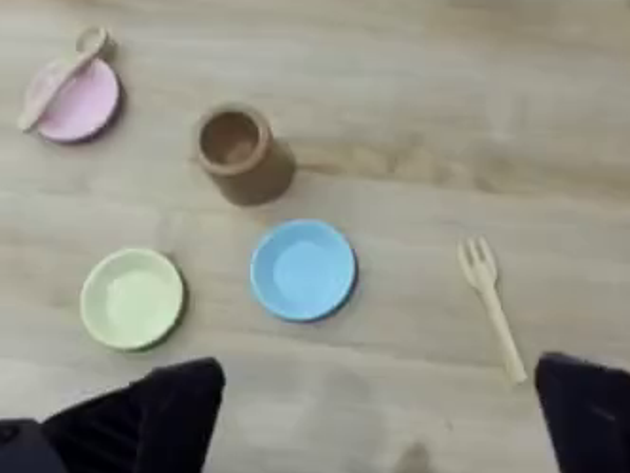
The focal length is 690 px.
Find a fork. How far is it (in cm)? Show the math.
Position in the image: (481, 268)
Edges: (469, 241), (524, 380)
Size in the image = √((524 − 469)² + (380 − 241)²) = 149 px
Actual size ≈ 11.1 cm
Distance from the camera = focal length × actual size / size in the image = 690 × 11.1 / 149 = 51.4 cm
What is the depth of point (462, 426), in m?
0.488
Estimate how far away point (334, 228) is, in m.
0.521
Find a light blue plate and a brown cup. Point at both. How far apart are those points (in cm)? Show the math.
Light blue plate: pixel (302, 263), depth ≈ 52.4 cm
Brown cup: pixel (247, 164), depth ≈ 49.2 cm
Offset across the image ≈ 7.6 cm
Depth offset = 52.4 − 49.2 = 3.2 cm
Total distance = √(offset across the image² + depth offset²) = √(7.6² + 3.2²) = 8.2 cm
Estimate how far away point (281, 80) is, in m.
0.572
